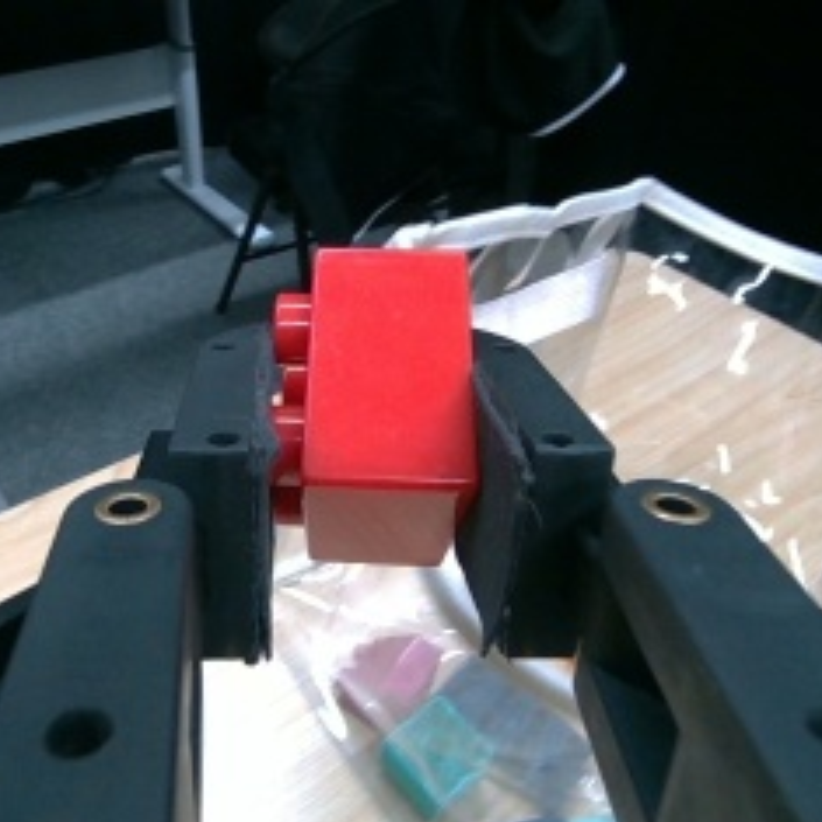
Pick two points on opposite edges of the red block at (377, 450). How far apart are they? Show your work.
Actual size ≈ 4.8 cm
Edge pixels: (377, 250), (377, 561)
Apparent size = 561 - 250 = 311 px
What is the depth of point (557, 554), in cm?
8.4
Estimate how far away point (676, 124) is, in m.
1.204
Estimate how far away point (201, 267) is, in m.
1.834
